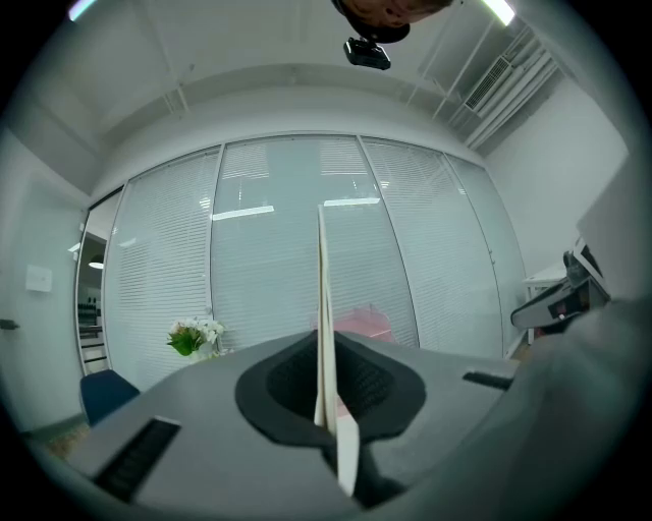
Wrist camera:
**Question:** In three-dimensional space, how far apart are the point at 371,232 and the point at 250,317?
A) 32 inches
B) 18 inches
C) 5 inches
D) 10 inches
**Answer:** A

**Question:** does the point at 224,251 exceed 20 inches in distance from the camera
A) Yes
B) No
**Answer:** A

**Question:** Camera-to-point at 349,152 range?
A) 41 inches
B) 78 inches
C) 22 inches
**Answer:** A

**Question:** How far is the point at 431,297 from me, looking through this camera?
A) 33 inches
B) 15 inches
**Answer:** A

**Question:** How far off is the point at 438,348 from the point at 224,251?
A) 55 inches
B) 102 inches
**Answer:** A

